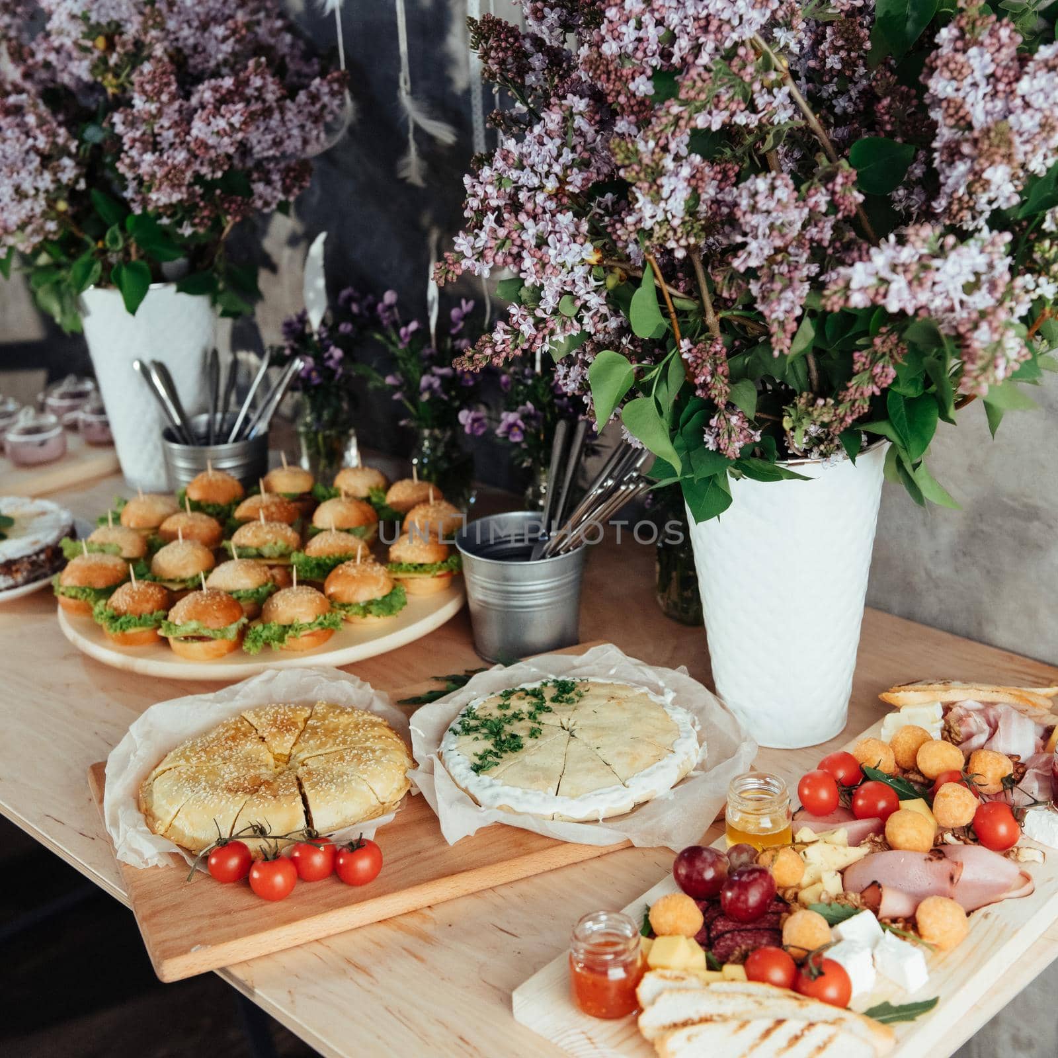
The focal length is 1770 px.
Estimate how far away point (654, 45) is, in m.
1.236
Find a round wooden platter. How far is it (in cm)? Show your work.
Position in the image: (248, 666)
Edges: (79, 650), (457, 611)
Size in the image = sqrt((457 - 79)^2 + (650 - 611)^2) = 380 px
Real size: about 38.1 cm
Depth = focal length * real size / size in the image = 1770 * 38.1 / 380 = 177.5 cm
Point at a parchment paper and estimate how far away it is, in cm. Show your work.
Position in the image: (641, 821)
Edges: (412, 751), (752, 758)
Size in the image = sqrt((752 - 412)^2 + (758 - 751)^2) = 340 px
Real size: about 28.7 cm
Depth = focal length * real size / size in the image = 1770 * 28.7 / 340 = 149.4 cm
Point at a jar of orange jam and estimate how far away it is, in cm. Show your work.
Position in the image: (606, 964)
Edges: (606, 911), (606, 1017)
Size in the image = 1017 - 911 = 106 px
Real size: about 7.4 cm
Depth = focal length * real size / size in the image = 1770 * 7.4 / 106 = 123.6 cm
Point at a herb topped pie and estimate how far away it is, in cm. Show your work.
Position in the image: (569, 749)
Edges: (440, 754), (698, 745)
Size in the image = sqrt((698 - 440)^2 + (754 - 745)^2) = 258 px
Real size: about 21.8 cm
Depth = focal length * real size / size in the image = 1770 * 21.8 / 258 = 149.6 cm
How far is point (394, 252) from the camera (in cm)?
219.8
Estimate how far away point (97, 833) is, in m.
1.512
